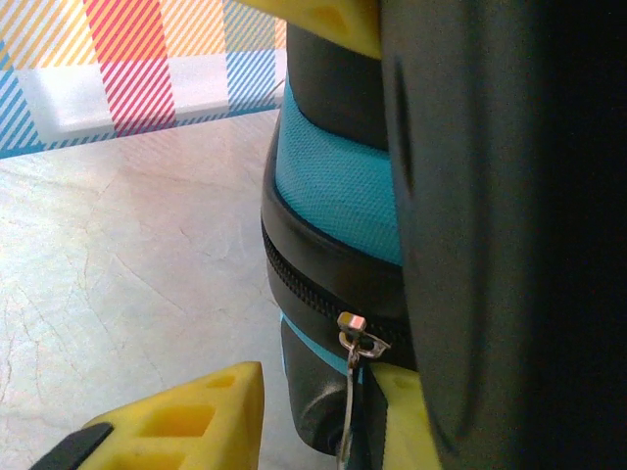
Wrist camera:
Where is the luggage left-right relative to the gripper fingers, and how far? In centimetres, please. Right: 0.4 centimetres
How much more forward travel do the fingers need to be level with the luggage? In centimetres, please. Approximately 1.3 centimetres
